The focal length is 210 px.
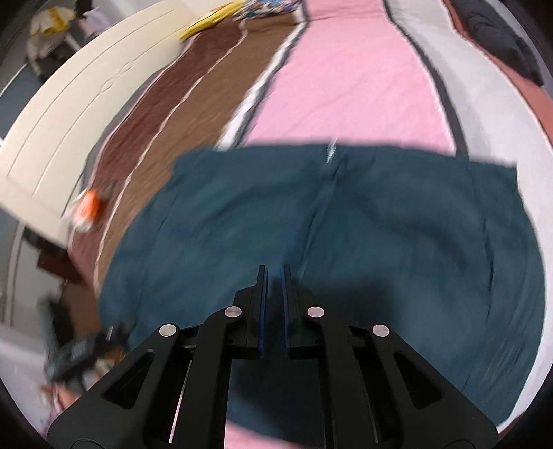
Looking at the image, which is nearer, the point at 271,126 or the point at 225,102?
the point at 271,126

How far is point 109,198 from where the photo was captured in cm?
48.4

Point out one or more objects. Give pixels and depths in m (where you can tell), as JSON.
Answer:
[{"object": "cream panelled headboard", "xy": [80, 104]}, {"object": "pink sheet", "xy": [346, 79], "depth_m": 0.320}]

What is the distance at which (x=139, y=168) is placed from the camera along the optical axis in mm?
461

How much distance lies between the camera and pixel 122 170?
50.3 cm

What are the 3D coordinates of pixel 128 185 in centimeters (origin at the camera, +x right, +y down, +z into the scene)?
(-37.8, -9.1, 44.7)

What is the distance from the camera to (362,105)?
283 mm

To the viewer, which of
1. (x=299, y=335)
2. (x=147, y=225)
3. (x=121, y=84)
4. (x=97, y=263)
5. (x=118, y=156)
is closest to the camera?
(x=299, y=335)

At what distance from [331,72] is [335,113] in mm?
146

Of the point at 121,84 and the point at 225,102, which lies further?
the point at 121,84

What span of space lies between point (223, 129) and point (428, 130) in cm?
36.2

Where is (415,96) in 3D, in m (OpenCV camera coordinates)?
(0.243, -0.215, 0.253)

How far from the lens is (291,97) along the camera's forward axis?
13.63 inches

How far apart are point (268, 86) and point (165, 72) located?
28.19 inches

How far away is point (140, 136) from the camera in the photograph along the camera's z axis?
0.55 m

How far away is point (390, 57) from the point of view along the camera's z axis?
31.4 cm

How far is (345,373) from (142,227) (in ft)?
0.90

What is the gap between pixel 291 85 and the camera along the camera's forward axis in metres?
0.36
